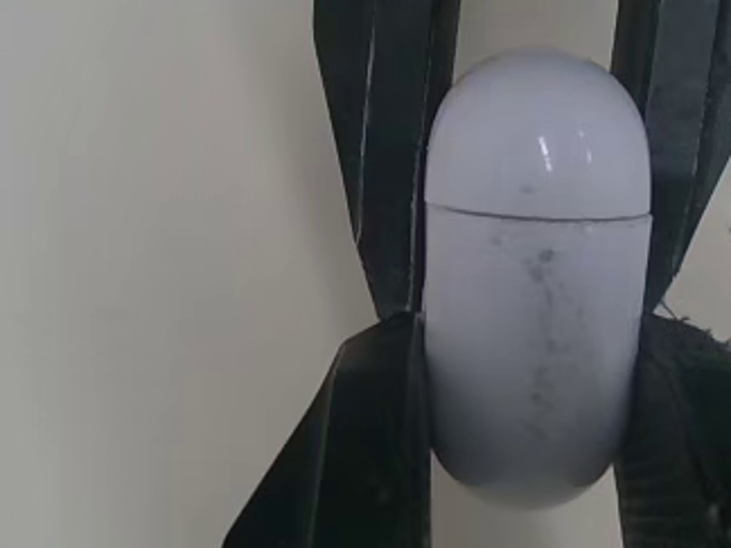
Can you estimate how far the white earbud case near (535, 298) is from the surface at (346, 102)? Roughly 1.4 in.
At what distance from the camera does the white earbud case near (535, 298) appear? It's 3.0 in away.
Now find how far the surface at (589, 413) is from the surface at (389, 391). The distance is about 0.7 in.
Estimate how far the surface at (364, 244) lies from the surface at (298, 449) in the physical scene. My estimate is 1.2 in.
